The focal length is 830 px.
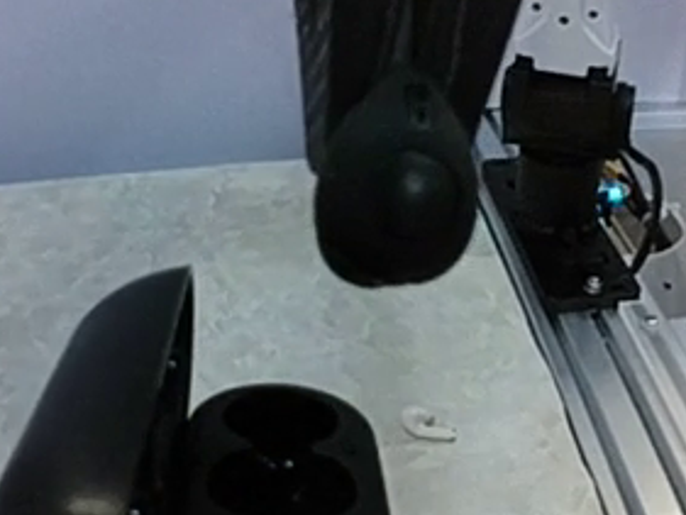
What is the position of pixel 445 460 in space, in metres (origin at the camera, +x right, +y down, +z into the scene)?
(0.055, 0.107, 0.429)

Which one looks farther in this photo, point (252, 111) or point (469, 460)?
point (252, 111)

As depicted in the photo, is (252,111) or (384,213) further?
(252,111)

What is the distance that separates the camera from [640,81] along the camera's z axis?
0.79 m

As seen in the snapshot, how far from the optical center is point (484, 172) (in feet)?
2.22

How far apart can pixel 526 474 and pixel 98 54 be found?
52.8 cm

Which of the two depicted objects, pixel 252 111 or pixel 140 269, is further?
pixel 252 111

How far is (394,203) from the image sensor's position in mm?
76

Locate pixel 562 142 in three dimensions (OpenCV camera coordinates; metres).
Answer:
(0.144, -0.074, 0.527)

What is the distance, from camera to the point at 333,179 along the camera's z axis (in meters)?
0.08

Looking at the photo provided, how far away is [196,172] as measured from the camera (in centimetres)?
71.3

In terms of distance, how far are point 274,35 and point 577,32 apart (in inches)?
12.72

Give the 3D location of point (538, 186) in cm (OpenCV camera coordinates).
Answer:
(13.7, -4.9, 57.1)

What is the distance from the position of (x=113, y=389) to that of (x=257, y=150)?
0.72 metres

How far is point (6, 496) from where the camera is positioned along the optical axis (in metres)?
0.06

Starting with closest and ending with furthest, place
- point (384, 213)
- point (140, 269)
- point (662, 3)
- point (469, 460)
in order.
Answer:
1. point (384, 213)
2. point (469, 460)
3. point (140, 269)
4. point (662, 3)

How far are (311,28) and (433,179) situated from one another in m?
0.03

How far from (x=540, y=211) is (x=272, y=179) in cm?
23.3

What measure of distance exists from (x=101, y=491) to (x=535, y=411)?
16.58 inches

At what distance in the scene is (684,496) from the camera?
399 mm

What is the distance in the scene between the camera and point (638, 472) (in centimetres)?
41.2

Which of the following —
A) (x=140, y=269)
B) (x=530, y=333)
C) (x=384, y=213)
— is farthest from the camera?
(x=140, y=269)

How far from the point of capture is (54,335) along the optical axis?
1.728 feet
